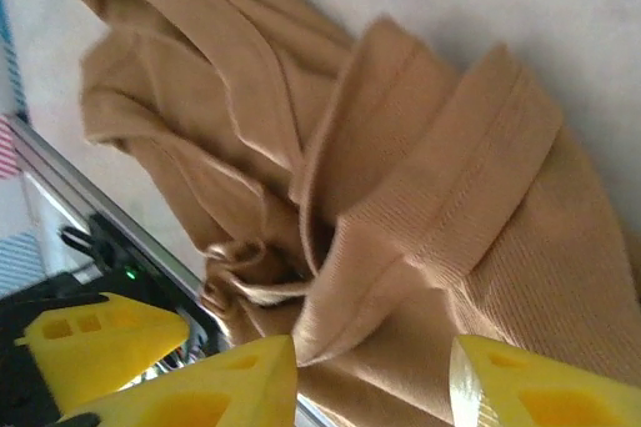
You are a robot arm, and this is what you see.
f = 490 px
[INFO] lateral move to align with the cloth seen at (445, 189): right by 22 mm
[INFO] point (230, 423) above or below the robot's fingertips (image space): below
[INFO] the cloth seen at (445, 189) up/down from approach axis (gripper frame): up by 7 mm
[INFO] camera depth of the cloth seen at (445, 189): 141 mm
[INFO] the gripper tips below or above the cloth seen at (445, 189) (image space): below
